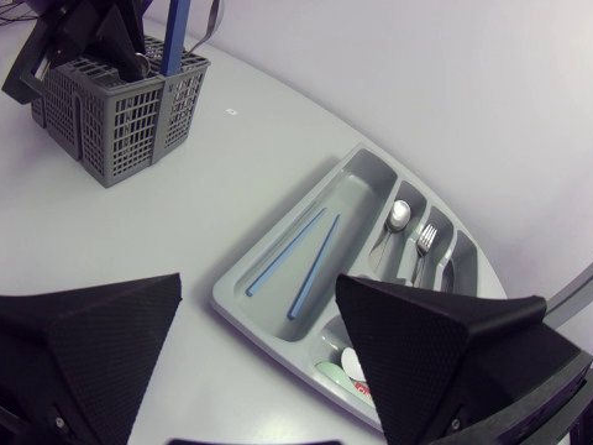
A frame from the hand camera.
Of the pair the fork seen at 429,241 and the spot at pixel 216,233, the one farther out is the fork seen at 429,241.
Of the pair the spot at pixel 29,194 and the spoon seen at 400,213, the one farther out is the spoon seen at 400,213.
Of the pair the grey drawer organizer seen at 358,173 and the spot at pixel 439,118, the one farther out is the spot at pixel 439,118.
